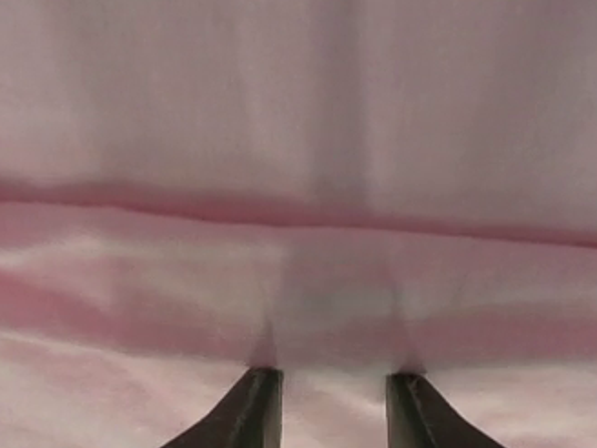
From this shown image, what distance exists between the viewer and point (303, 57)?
0.357 ft

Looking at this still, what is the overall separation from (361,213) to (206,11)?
42mm

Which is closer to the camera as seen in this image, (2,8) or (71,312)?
(2,8)

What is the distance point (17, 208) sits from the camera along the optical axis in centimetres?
13.2

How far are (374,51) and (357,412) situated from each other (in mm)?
83

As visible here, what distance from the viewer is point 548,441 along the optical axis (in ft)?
0.508

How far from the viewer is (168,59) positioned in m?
0.112

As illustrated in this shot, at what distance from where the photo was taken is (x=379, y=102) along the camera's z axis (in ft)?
0.366

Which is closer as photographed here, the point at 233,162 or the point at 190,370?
the point at 233,162

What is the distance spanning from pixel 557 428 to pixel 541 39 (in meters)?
0.090

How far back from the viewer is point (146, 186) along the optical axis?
12.8cm

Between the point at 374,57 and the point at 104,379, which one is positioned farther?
the point at 104,379

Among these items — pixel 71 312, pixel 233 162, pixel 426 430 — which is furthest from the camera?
pixel 71 312

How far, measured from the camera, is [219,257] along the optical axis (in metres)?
0.132

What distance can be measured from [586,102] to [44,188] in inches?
3.66

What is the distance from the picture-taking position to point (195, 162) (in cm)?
12.4

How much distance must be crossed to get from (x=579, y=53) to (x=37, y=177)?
9.2cm

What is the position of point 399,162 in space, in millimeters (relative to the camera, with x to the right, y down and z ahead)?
(17, -10, 118)

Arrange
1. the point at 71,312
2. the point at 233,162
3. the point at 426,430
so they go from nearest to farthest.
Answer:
the point at 426,430
the point at 233,162
the point at 71,312

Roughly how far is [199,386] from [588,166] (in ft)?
0.304

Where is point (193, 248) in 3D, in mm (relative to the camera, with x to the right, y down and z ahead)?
(-19, 5, 131)

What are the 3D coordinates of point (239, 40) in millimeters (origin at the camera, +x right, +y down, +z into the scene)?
(-9, -27, 109)

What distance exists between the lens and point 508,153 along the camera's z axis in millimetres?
113
